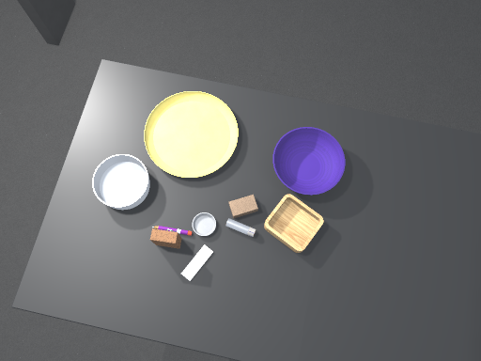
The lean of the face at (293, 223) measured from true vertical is 90°.
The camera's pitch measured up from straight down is 18°.
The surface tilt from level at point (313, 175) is 1°.
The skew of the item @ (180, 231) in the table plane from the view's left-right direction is 10°.
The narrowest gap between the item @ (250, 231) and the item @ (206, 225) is 2 centimetres.
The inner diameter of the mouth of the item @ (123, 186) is 12 centimetres.
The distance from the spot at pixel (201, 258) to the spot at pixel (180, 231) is 7 centimetres.
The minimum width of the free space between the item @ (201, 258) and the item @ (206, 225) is 2 centimetres.
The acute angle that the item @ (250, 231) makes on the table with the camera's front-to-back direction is 68°.
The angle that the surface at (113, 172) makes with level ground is 1°.
